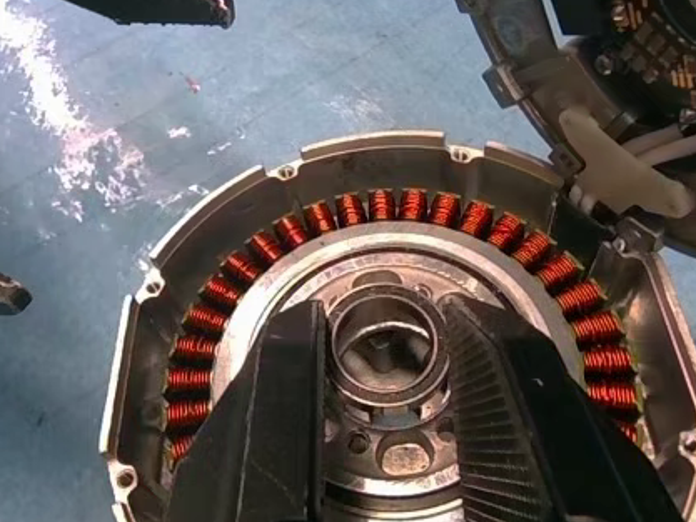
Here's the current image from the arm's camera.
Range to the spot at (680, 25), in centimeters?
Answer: 8.6
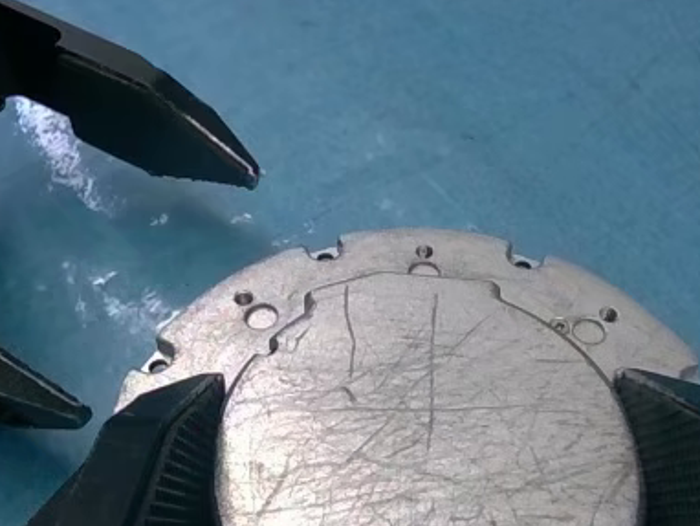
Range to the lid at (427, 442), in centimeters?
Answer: 9.0
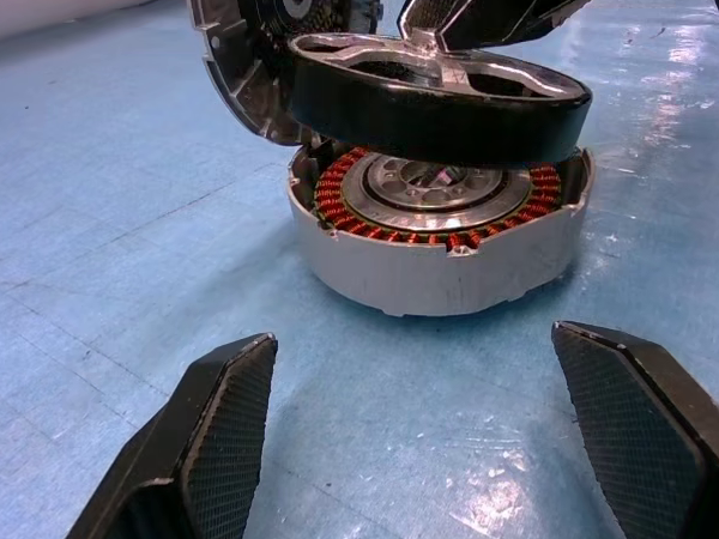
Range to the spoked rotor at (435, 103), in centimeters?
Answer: 9.3
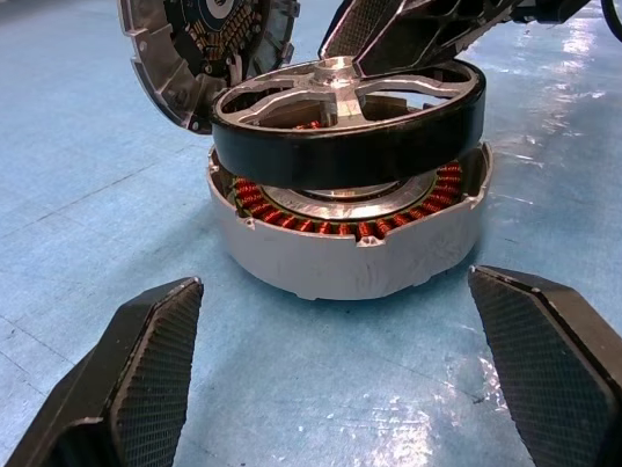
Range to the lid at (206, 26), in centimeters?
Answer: 14.2
